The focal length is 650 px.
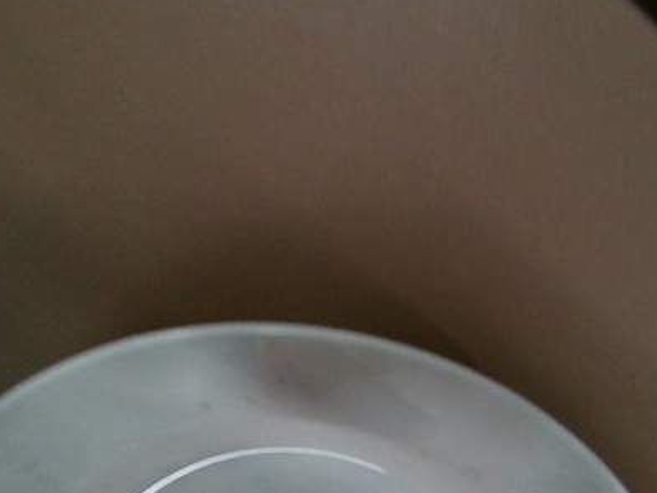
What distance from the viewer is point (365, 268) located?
17.5cm

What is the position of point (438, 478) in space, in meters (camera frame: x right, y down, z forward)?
(0.031, 0.066, 0.180)

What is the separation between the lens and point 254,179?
0.17m

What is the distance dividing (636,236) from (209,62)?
11.9 cm

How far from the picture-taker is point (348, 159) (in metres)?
0.17

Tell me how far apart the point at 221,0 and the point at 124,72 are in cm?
3.1

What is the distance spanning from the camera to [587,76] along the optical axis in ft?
0.52

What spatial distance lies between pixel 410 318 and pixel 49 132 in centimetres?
10.7

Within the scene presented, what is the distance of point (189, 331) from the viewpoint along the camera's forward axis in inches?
6.16

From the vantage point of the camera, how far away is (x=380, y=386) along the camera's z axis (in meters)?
0.17

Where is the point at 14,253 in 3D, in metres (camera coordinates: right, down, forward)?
(-0.086, 0.002, 0.182)

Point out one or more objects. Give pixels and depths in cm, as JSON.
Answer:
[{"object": "plate", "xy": [269, 408], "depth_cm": 17.4}]

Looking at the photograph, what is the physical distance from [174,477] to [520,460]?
0.324ft

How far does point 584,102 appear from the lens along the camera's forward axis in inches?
6.35

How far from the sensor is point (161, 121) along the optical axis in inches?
6.73
